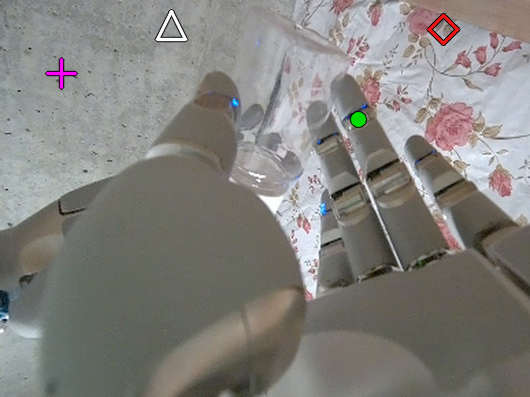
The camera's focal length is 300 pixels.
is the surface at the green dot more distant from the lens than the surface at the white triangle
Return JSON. {"estimate": false}
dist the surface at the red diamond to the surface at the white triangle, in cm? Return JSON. {"estimate_cm": 58.2}
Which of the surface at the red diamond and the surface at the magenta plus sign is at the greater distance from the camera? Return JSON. {"estimate": "surface at the magenta plus sign"}
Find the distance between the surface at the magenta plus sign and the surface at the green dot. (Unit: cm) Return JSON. {"estimate_cm": 75.3}
